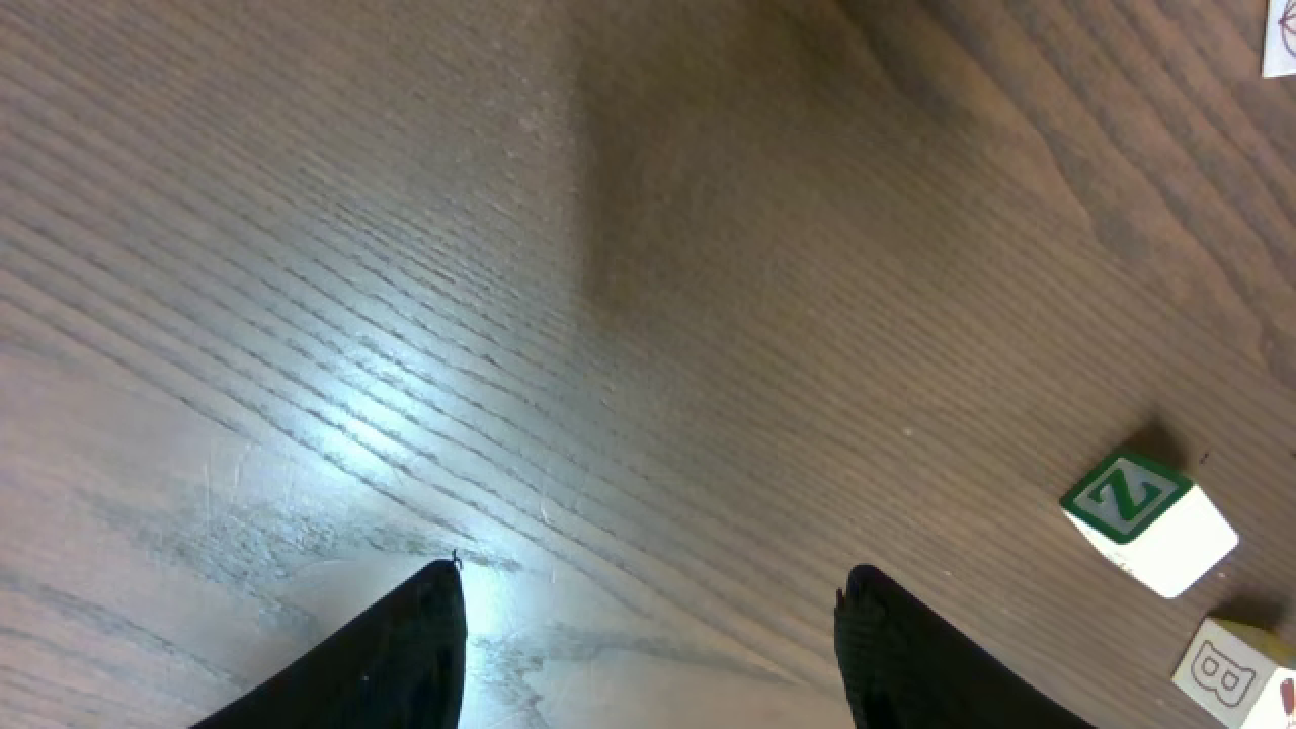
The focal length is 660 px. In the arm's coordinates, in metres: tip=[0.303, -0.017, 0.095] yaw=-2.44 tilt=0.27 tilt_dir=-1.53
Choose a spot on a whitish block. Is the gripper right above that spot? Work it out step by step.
Whitish block: at (1137, 505)
Where the gripper would land: (591, 393)
Gap right in the image ≈ 0.173 m
Gap up in the image ≈ -0.037 m
Image right, in the arm's axes = (cos(yaw), sin(yaw)) = (cos(-2.44), sin(-2.44)) = (-0.764, -0.645)
Image up, in the arm's axes = (-sin(yaw), cos(yaw)) = (0.645, -0.764)
Move = gap right × image right + gap up × image up = 0.173 × (-0.764, -0.645) + (-0.037) × (0.645, -0.764) = (-0.156, -0.083) m
Target = tip + move = (0.303, -0.017) + (-0.156, -0.083) = (0.147, -0.100) m
Length of the move = √((-0.156)² + (-0.083)²) = 0.177 m
Lined up (within 0.02 m)? 0.177 ≥ 0.02, so no
